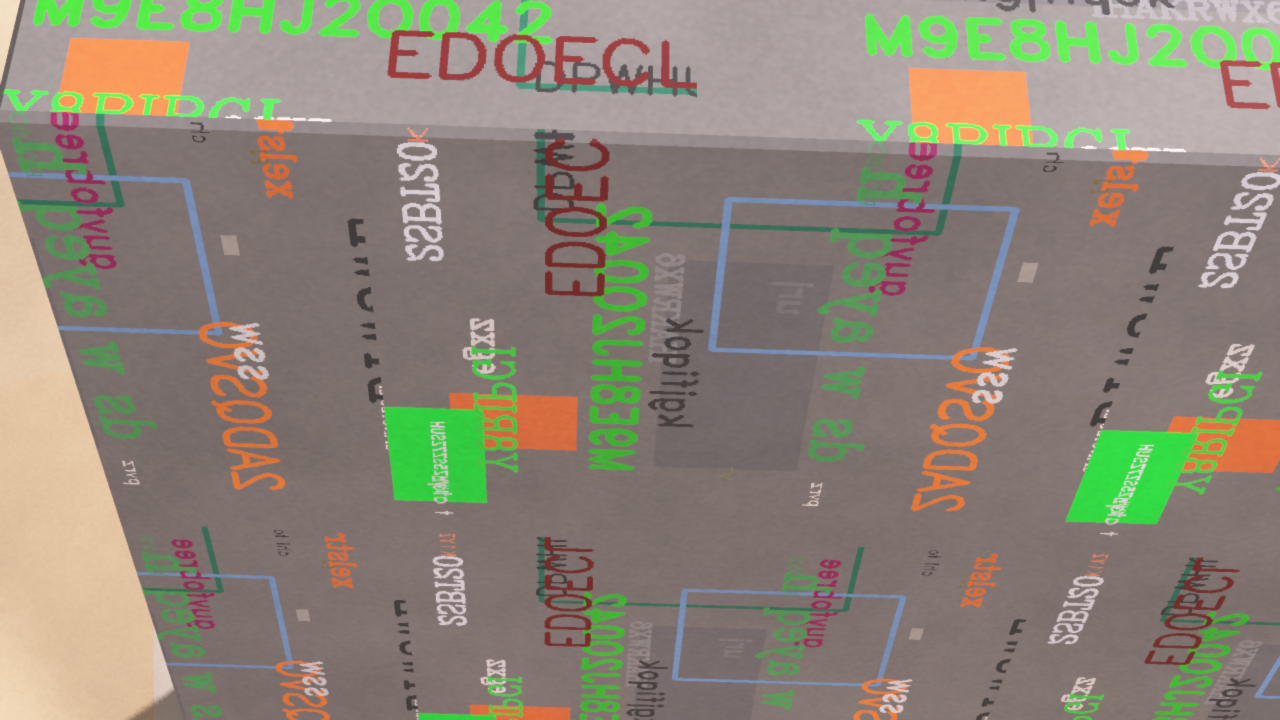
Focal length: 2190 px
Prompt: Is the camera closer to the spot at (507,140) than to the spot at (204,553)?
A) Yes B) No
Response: A

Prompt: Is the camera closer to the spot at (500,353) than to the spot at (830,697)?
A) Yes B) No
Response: A

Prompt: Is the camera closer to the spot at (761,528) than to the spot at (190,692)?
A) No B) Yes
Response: B

